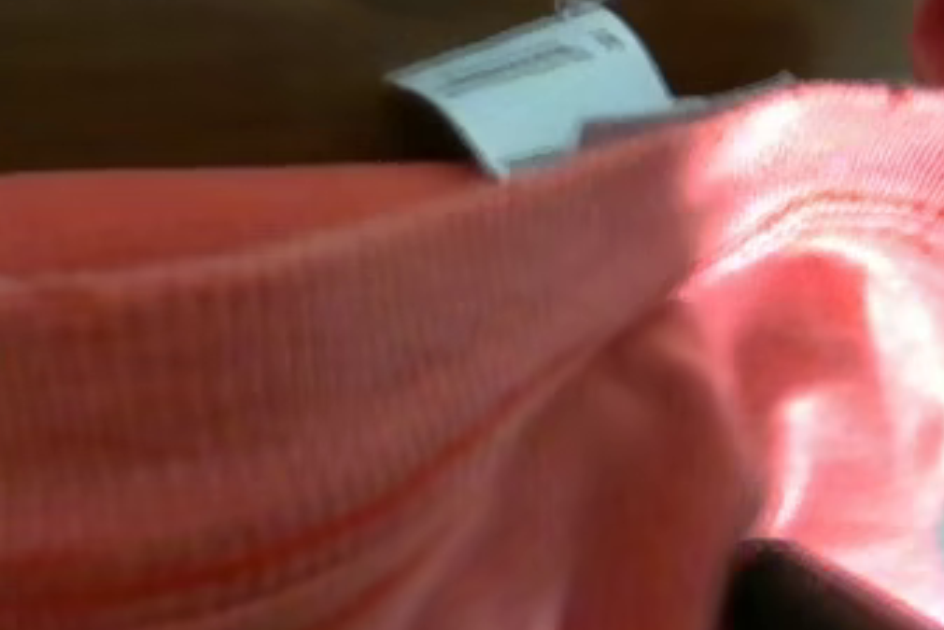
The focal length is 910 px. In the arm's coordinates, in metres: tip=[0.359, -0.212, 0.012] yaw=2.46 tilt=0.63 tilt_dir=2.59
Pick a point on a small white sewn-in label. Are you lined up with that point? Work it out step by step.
Small white sewn-in label: pixel (564, 74)
Spot straight below the gripper: (260, 481)
Error right in the picture: about 0.041 m
Error up in the picture: about 0.048 m
Picture right, in the arm's axes = (cos(yaw), sin(yaw)) = (cos(2.46), sin(2.46)) = (-0.777, 0.630)
Picture up, in the arm's axes = (-sin(yaw), cos(yaw)) = (-0.630, -0.777)
Move = error right * picture right + error up * picture up = 0.041 * (-0.777, 0.630) + 0.048 * (-0.630, -0.777) = (-0.062, -0.011) m
Goal = tip + move = (0.359, -0.212) + (-0.062, -0.011) = (0.297, -0.223) m
Distance to move = sqrt((-0.062)^2 + (-0.011)^2) = 0.063 m
Lined up (within 0.02 m)? 0.063 >= 0.02, so no
